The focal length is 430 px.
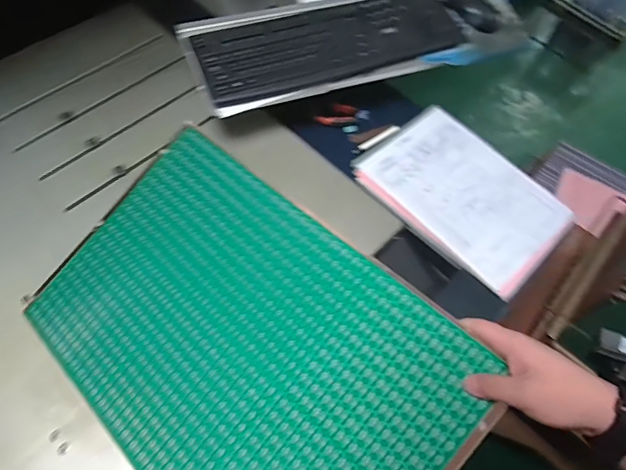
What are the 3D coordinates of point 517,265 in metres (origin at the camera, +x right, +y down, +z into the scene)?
(0.307, 0.046, 0.649)

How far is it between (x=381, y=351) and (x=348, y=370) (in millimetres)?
40

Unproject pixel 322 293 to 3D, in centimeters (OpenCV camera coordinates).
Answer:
(1.0, 6.4, 47.6)

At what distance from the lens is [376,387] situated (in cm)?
43.3

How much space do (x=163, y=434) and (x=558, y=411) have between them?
0.394 metres

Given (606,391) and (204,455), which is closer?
(606,391)

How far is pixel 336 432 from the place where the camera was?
0.435 m

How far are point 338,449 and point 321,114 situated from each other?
0.556 metres

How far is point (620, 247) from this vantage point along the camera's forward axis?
760mm

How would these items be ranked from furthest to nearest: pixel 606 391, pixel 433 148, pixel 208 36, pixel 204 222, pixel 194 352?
pixel 433 148
pixel 208 36
pixel 204 222
pixel 194 352
pixel 606 391

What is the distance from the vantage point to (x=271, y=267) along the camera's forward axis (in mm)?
505

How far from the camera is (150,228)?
57.0 cm

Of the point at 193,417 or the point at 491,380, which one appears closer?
the point at 491,380

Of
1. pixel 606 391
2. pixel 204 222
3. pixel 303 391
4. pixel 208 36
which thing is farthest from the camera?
pixel 208 36

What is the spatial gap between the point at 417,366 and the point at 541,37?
262.3 cm

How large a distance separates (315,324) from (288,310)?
0.036 m

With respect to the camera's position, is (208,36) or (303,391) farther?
(208,36)

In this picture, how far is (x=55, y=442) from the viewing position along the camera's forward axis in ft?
1.685

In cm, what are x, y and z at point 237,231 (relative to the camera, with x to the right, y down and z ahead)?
(-9.4, -0.5, 53.8)

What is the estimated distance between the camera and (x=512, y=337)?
0.378 m

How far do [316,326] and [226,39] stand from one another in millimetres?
482

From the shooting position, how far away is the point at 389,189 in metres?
0.707

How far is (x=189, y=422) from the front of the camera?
1.560ft
